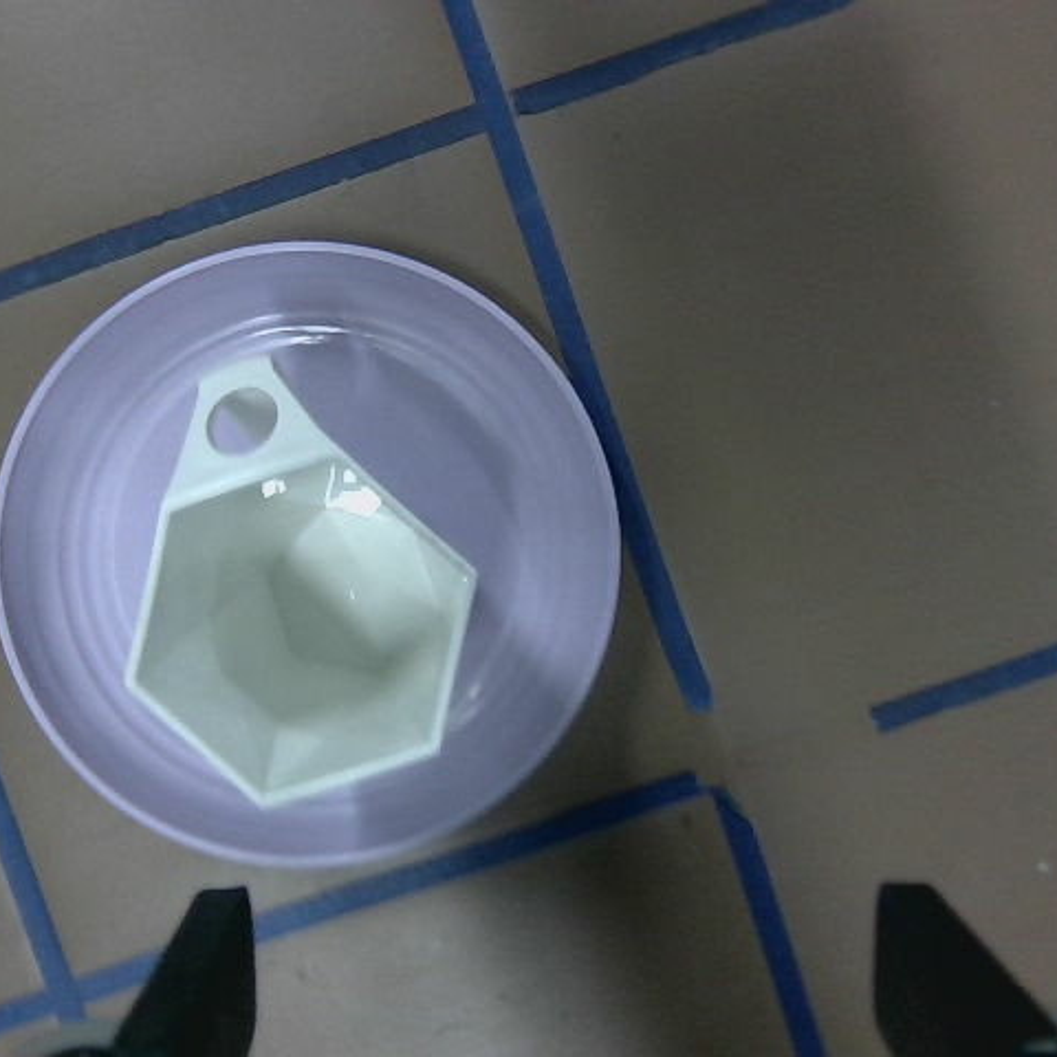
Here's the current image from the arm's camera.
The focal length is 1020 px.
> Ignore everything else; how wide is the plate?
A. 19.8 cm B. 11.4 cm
A. 19.8 cm
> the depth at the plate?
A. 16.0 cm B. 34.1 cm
B. 34.1 cm
